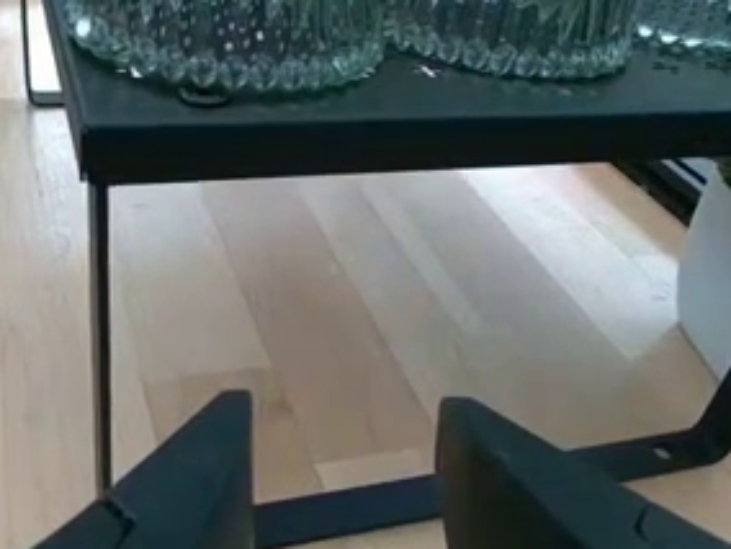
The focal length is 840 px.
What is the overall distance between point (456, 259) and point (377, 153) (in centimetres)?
22.4

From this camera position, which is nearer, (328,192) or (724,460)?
(724,460)

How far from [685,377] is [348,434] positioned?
0.14 metres

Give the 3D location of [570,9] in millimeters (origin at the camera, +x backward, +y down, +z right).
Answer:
(-189, -58, 44)

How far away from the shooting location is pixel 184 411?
0.28 m

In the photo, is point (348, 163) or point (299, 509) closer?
point (348, 163)

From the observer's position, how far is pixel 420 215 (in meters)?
0.41

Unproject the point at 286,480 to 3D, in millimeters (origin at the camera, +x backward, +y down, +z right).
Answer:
(-259, 64, -25)

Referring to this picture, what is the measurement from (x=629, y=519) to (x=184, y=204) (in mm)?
332

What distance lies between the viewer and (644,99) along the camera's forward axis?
19.2 centimetres

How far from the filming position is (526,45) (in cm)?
18.8

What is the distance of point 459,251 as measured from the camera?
1.273ft

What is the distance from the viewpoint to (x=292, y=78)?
0.529 ft

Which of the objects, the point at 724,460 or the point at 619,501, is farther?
the point at 724,460

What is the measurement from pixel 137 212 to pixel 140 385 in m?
0.11

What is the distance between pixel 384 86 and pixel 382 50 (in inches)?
0.48

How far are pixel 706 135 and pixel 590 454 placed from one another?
12.7cm

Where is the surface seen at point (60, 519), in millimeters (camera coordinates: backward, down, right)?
(-230, 70, -88)

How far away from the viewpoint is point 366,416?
11.39 inches

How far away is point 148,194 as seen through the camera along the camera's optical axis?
1.262ft

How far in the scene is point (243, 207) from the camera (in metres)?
0.39

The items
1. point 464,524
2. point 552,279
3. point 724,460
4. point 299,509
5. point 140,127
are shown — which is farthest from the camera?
point 552,279

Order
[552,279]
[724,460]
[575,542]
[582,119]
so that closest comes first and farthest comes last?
[575,542]
[582,119]
[724,460]
[552,279]
